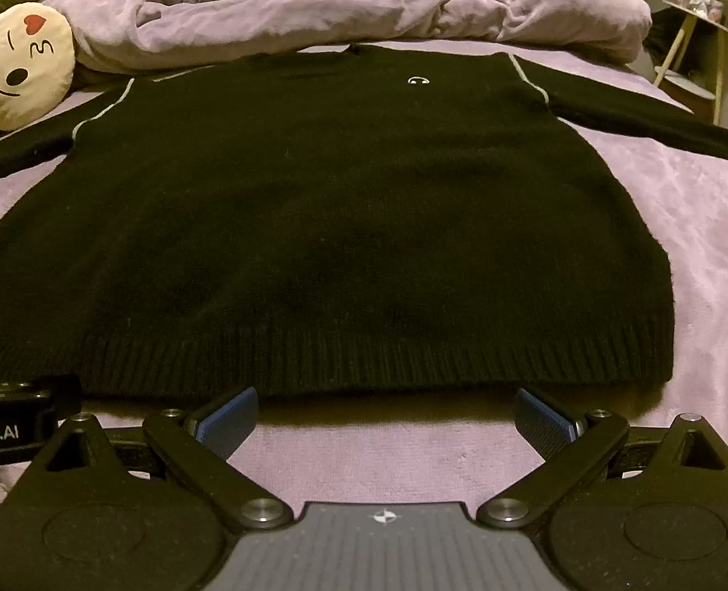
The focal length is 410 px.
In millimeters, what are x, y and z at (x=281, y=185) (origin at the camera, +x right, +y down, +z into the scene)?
(-61, -80, 294)

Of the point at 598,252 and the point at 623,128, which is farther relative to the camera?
the point at 623,128

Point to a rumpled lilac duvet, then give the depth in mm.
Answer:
[435, 12], 638 mm

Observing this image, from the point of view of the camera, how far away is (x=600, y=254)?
0.767 ft

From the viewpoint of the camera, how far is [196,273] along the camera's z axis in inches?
9.40

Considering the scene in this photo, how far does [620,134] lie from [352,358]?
434mm

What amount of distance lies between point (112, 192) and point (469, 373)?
32.9 centimetres

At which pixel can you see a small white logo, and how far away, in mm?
[418,79], 483 mm

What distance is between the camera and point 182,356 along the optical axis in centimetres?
20.6

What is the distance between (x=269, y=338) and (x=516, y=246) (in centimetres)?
15.9

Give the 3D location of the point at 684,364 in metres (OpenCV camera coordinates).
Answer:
(0.191, 0.042, 0.191)

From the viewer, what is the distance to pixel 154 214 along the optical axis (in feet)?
0.891

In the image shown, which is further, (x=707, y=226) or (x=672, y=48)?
(x=672, y=48)

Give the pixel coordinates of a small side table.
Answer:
(719,76)

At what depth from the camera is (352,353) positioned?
0.206 meters

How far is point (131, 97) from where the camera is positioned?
49.9 cm

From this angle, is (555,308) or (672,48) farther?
(672,48)

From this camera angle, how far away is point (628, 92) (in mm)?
473

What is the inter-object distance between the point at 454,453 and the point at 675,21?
2424 millimetres

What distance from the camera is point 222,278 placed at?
23.5 centimetres
